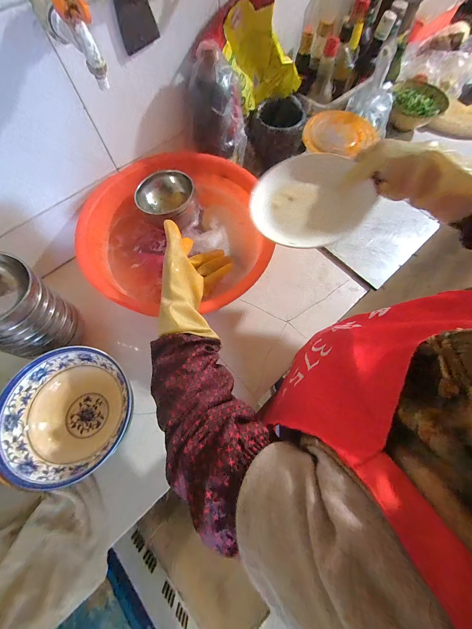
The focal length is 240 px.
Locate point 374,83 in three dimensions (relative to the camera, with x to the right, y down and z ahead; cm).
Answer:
(34.2, -57.0, 59.1)

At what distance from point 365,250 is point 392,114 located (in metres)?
0.415

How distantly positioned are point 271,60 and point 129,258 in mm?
553

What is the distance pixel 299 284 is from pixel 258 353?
0.678 ft

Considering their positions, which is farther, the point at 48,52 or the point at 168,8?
the point at 168,8

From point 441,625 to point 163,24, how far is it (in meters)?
0.748

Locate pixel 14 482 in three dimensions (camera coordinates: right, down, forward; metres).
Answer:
(-0.326, 0.249, 0.354)

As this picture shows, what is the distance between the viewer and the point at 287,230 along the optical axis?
1.390ft

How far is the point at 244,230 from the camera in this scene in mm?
589

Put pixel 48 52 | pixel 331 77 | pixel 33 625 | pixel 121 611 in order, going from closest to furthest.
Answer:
pixel 48 52, pixel 33 625, pixel 331 77, pixel 121 611

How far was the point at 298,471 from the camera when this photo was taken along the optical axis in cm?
18.6

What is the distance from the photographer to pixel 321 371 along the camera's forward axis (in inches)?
10.78

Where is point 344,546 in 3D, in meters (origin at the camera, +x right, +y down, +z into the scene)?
(0.056, 0.121, 0.124)

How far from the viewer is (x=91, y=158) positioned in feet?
1.670

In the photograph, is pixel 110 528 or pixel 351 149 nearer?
pixel 110 528

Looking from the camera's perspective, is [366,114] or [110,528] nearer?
[110,528]

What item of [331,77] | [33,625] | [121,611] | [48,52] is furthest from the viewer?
[121,611]

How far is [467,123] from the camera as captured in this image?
2.361ft

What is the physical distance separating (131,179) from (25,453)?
1.905 ft

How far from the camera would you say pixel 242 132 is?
588 millimetres

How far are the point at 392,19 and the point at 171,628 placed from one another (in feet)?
6.316

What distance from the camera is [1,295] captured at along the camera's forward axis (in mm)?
386

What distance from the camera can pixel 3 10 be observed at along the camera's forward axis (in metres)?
0.314
